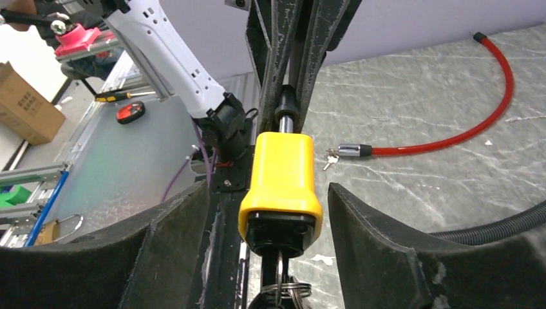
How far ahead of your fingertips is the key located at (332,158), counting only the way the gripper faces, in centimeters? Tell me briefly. 27 cm.
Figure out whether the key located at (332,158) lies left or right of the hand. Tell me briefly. Right, that's it.
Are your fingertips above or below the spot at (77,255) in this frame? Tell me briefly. The fingertips appear above the spot at (77,255) in the frame.
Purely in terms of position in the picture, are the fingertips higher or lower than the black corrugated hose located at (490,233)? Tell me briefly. In the picture, the fingertips appear higher than the black corrugated hose located at (490,233).
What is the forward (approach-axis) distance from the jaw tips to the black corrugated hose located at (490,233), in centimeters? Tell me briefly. About 8 cm.
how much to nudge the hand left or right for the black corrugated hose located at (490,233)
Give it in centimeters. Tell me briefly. Around 30 cm to the right.
